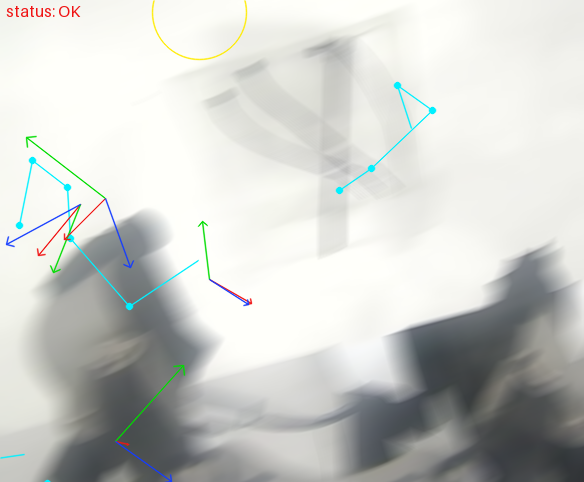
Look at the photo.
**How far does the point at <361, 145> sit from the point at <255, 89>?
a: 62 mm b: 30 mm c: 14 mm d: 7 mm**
a: 62 mm

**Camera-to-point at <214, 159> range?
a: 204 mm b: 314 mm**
a: 204 mm

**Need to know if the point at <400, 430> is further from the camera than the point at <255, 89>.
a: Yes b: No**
a: Yes

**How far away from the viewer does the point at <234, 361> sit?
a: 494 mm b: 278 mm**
b: 278 mm

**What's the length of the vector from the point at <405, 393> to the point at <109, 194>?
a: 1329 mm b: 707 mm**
b: 707 mm

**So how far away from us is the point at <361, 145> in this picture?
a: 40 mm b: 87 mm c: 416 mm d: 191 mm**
d: 191 mm

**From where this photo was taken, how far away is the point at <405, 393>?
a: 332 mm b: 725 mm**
b: 725 mm

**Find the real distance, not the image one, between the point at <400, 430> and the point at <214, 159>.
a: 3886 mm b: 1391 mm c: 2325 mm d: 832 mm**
d: 832 mm

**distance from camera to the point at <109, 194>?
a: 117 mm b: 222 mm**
b: 222 mm

